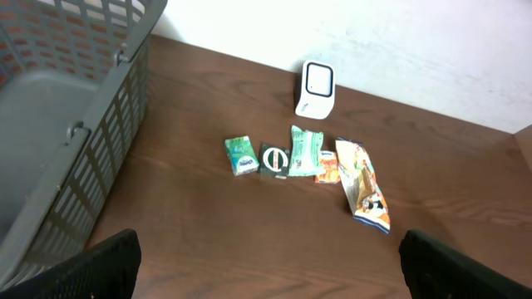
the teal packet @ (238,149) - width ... 0.051 m
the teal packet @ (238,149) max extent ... 0.076 m
